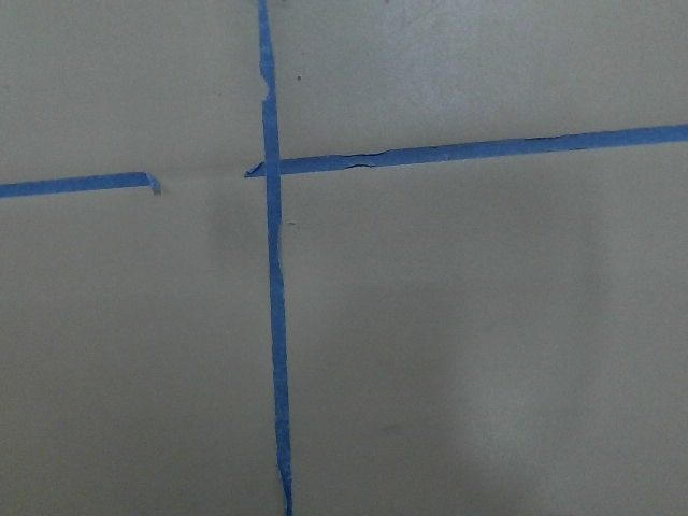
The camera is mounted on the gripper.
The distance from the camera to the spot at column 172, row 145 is 338 mm.
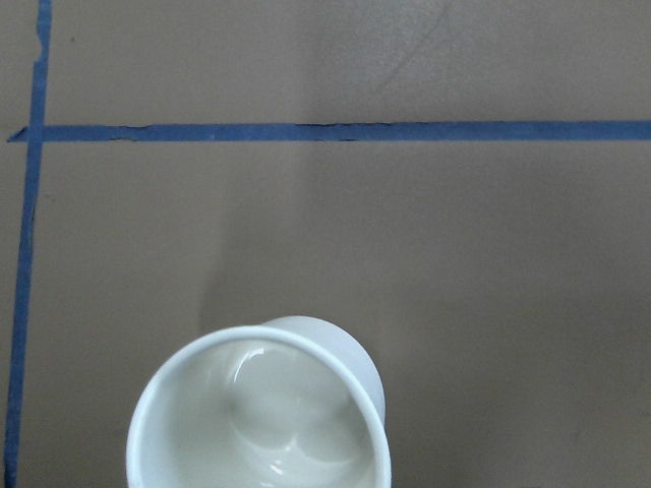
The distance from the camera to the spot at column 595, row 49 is 226 mm.
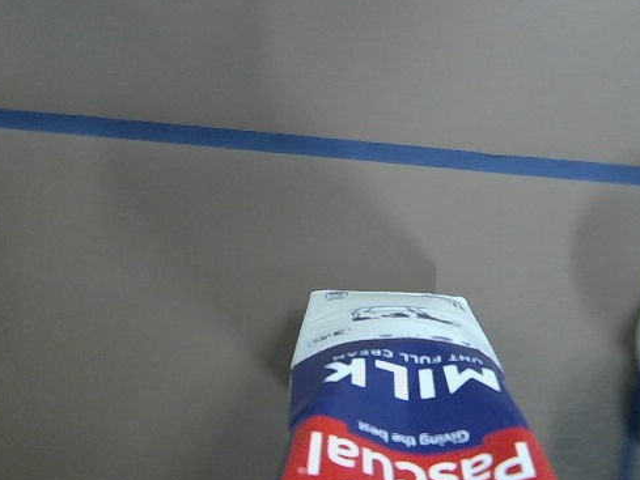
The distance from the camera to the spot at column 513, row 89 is 303 mm.
